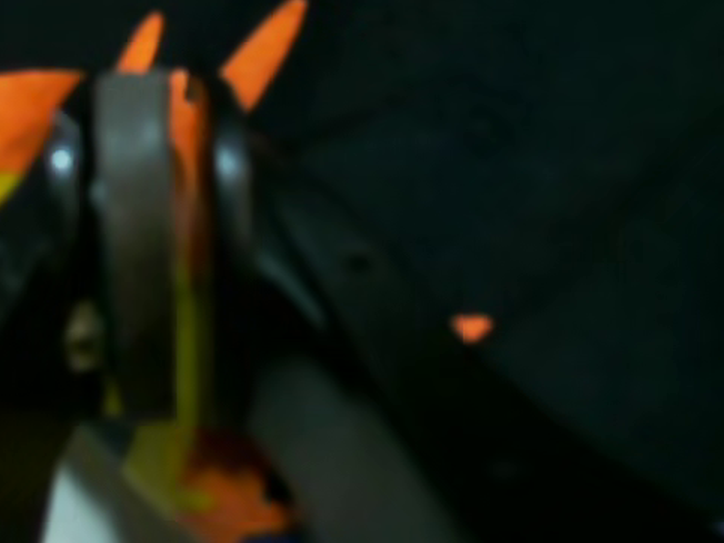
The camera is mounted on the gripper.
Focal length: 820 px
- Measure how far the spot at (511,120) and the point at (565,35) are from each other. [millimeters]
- Around 17 mm.
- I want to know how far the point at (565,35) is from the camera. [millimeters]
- About 142 mm from the camera.
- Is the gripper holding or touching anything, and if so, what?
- The view is too dark and blurry to tell whether the gripper is holding or touching anything.
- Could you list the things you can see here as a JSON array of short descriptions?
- ["dark mechanical gripper parts", "black surface", "orange and yellow pattern", "small orange patch"]
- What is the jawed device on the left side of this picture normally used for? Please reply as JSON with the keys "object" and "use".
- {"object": "gripper", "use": "grasping and holding things"}
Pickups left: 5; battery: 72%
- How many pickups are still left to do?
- 5 pickups
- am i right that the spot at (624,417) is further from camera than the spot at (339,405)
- yes
